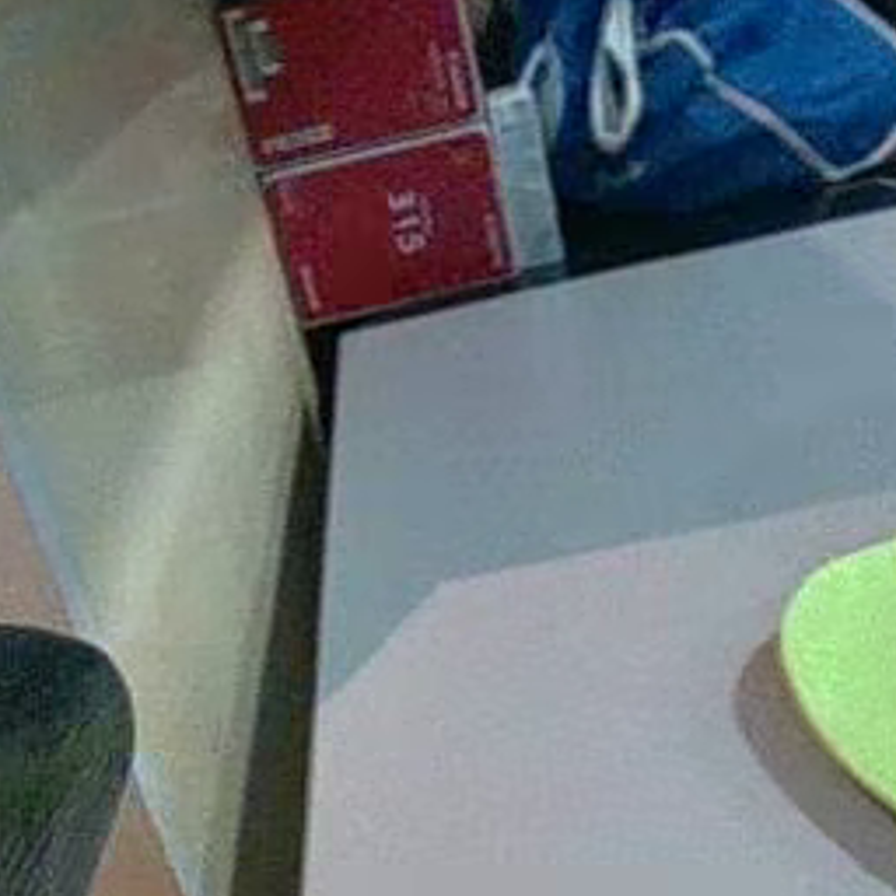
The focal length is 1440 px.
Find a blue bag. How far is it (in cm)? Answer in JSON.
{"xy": [705, 75], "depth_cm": 95.7}
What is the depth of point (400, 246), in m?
0.94
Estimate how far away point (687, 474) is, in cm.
60.6
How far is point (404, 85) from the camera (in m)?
0.91
